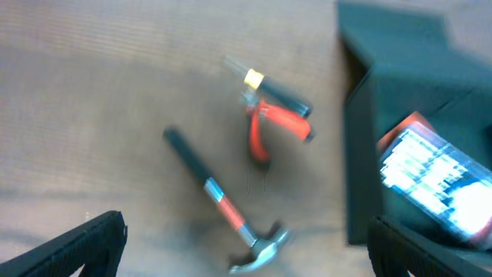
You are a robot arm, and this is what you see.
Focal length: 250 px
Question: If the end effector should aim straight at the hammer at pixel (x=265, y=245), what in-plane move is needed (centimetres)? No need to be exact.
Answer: Right 2cm; down 13cm

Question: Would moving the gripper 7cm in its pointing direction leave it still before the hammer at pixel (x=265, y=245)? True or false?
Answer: True

